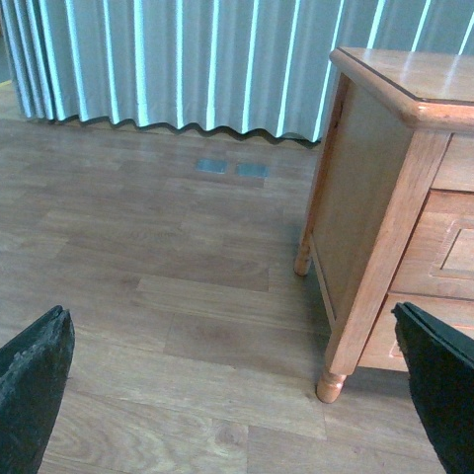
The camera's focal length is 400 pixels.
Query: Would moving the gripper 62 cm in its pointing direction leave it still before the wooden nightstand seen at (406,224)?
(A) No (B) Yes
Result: (A)
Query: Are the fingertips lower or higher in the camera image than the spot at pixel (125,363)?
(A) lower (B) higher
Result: (B)
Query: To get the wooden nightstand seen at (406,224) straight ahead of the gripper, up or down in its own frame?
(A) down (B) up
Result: (A)
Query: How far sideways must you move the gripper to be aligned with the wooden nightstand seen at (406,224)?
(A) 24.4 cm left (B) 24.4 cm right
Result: (B)
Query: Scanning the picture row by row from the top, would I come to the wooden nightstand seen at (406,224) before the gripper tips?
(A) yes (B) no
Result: (A)
